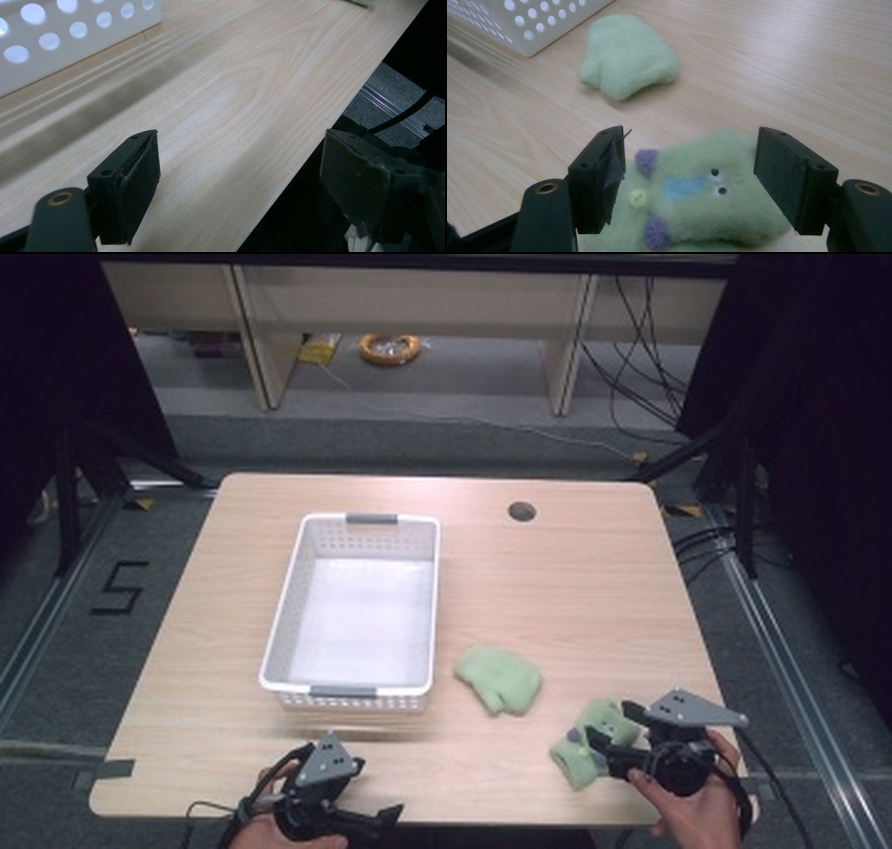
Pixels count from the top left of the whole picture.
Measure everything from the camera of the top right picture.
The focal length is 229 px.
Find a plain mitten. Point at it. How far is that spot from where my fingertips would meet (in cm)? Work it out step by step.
Where the fingertips would meet: pixel (687, 139), depth ≈ 11.2 cm
Plain mitten: pixel (627, 55), depth ≈ 20.8 cm
Ahead = object depth − fingertip depth = 20.8 − 11.2 = 9.6 cm
Right of the fingertips ≈ -4.6 cm
Down from the fingertips ≈ -7.1 cm
Distance = √(ahead² + right² + down²) = √(9.6² + (-4.6)² + (-7.1)²) = 12.8 cm
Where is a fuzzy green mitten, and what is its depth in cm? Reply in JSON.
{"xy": [699, 193], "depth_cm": 13.5}
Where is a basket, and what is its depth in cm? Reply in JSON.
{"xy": [526, 25], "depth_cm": 22.6}
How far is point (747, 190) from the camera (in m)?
0.132
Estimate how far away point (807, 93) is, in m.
0.191
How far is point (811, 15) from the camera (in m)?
0.255
